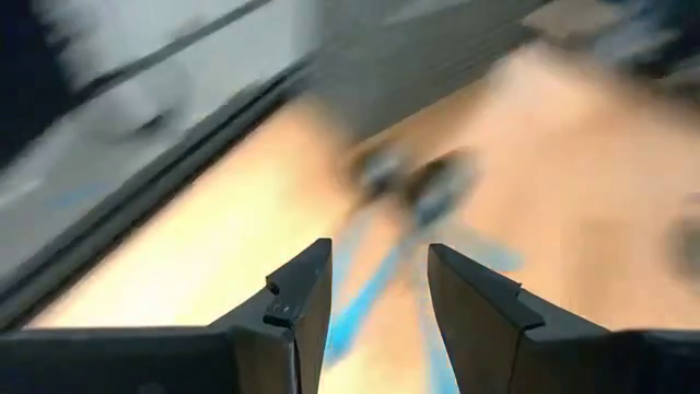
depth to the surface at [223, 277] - 24.1 centimetres
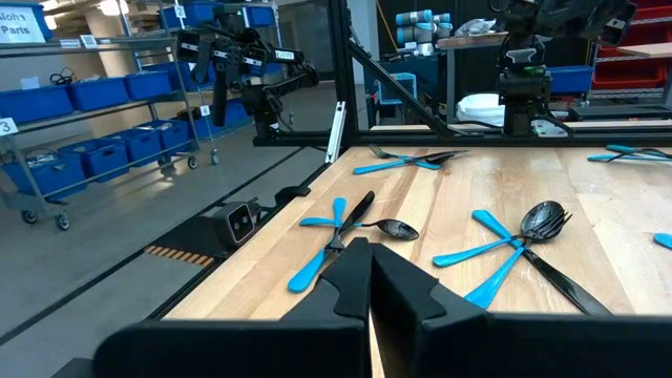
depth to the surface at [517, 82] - 62.7 centimetres
